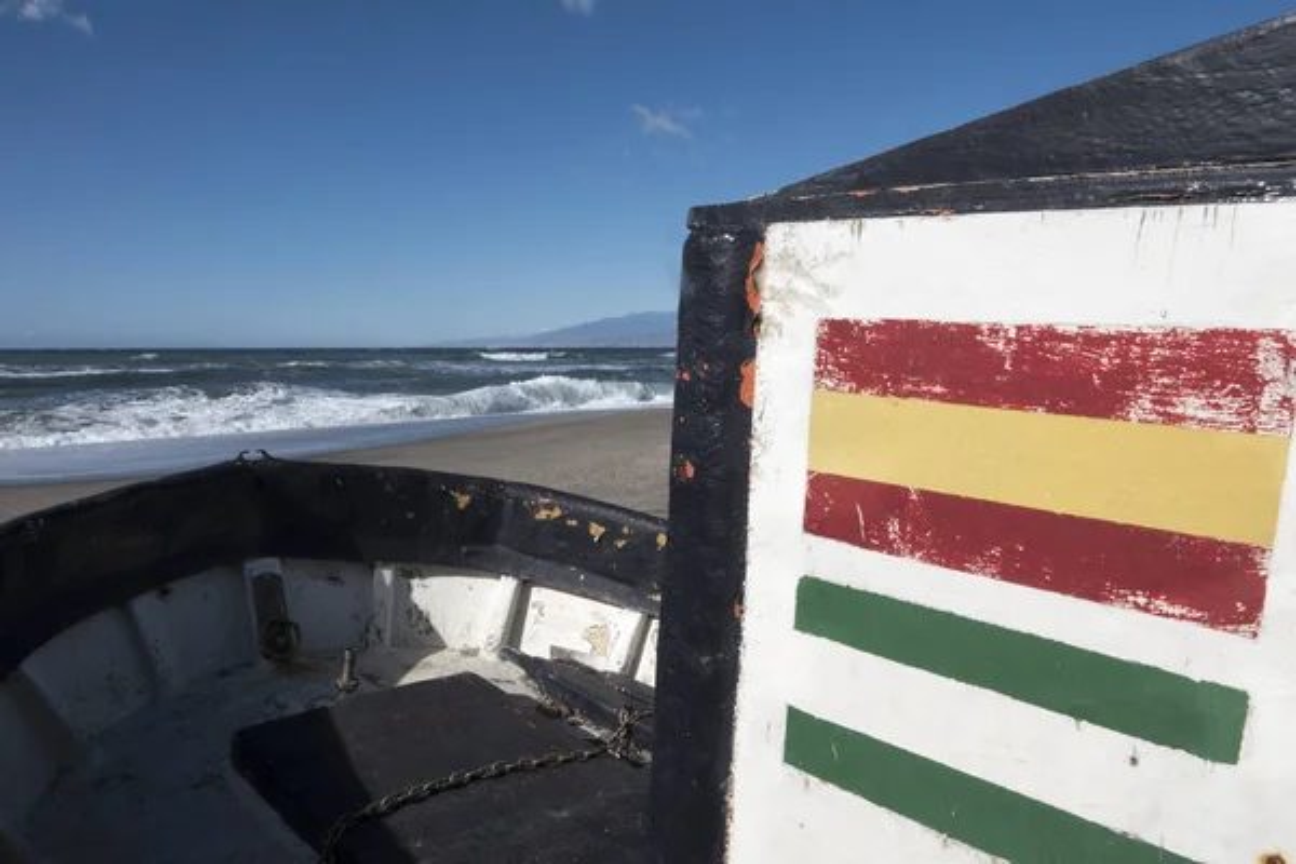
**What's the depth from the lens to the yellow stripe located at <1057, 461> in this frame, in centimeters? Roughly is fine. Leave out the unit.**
98

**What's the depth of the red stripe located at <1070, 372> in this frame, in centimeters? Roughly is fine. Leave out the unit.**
96

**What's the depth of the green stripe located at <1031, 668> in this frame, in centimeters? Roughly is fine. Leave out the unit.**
101

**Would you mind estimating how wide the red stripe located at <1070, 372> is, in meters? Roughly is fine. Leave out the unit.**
0.07

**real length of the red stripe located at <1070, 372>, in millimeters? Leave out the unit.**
414

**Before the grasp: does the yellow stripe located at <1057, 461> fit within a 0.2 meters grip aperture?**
yes

